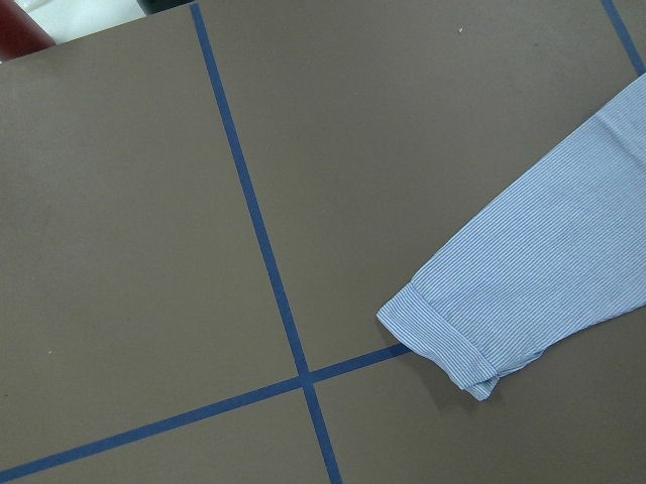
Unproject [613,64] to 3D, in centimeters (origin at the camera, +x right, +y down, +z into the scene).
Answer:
(28.5, -17.8, 46.0)

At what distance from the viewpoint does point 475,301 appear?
42.4 centimetres

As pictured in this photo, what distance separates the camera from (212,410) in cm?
41.9

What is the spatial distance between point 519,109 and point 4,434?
0.57m

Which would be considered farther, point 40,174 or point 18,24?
point 18,24

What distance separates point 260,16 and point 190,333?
326mm

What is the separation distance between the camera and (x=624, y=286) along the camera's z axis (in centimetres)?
42.2

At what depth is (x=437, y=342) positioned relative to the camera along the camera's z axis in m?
0.41

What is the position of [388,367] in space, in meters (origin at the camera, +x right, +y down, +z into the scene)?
(0.058, 0.110, 0.420)

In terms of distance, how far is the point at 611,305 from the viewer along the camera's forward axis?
420 millimetres

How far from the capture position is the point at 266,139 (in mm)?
461

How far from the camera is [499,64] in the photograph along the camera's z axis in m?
0.47

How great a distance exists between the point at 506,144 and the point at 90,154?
40.7 centimetres

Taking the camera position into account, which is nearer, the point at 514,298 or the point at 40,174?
the point at 514,298

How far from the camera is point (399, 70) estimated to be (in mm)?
468

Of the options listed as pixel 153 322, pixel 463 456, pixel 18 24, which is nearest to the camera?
pixel 463 456

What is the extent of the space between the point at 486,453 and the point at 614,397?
12.3 centimetres

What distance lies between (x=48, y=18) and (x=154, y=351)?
47.2cm

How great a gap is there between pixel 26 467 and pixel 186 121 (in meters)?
0.35

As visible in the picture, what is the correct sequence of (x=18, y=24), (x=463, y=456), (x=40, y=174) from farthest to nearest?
(x=18, y=24), (x=40, y=174), (x=463, y=456)

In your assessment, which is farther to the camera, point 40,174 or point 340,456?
point 40,174

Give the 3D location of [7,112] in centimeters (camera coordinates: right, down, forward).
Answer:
(-32.3, -13.6, 47.7)

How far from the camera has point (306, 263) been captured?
439mm
